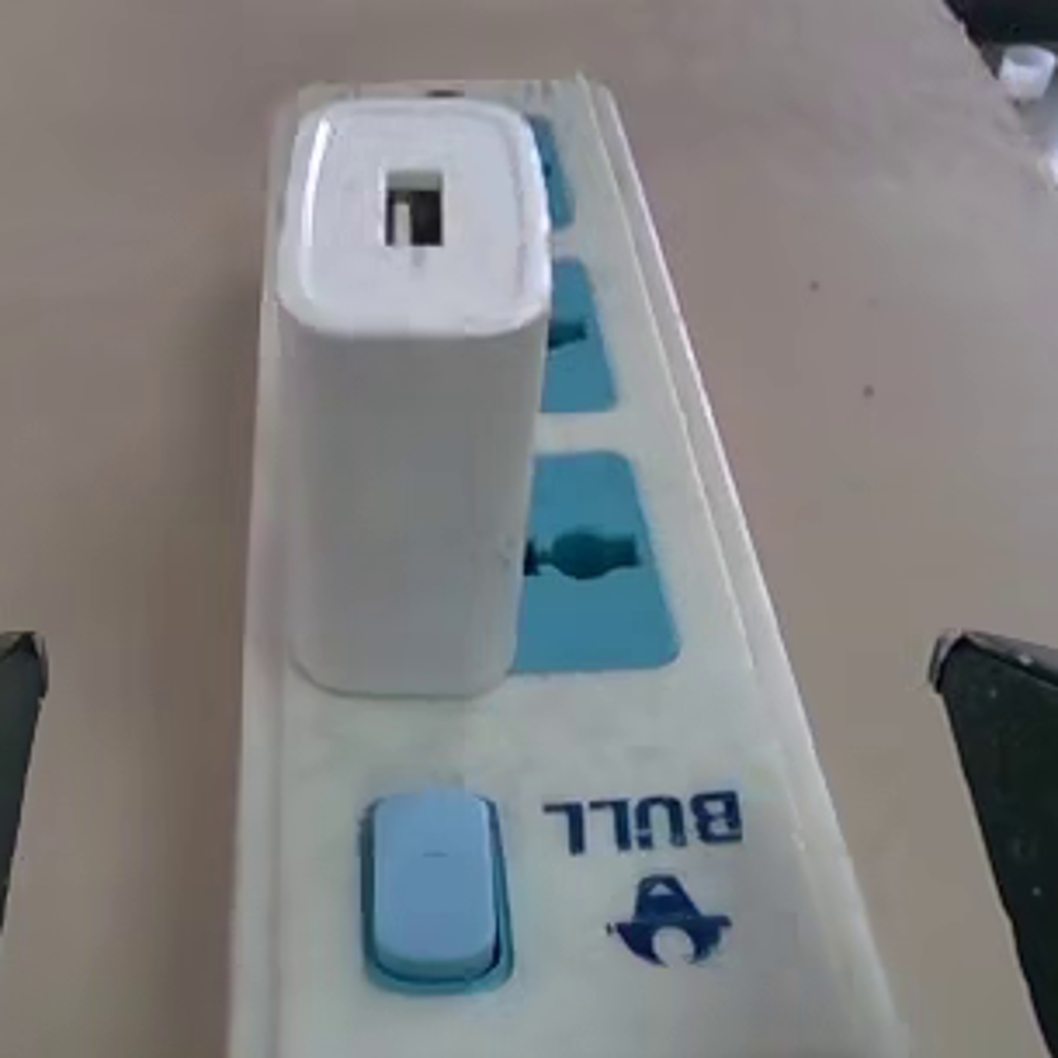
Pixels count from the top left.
In image coordinates, must the charger move up or down to reach the strip? down
Right or left: which way would the strip need to move to be horizontally centred in the frame? left
Tell me whether the strip is left or right of the charger in the image. right
Is the charger narrow enough to fit in the gripper, which opens to 0.4 in? (yes/no) no
